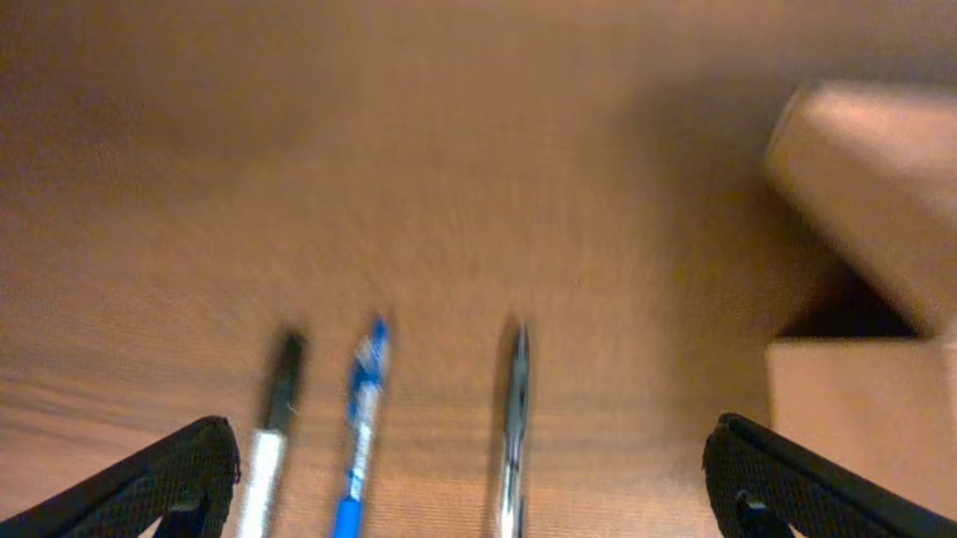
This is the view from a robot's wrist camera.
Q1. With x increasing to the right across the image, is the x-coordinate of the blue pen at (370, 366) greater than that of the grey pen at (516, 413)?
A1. No.

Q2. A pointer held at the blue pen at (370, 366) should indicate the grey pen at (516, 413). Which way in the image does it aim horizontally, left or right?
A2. Right.

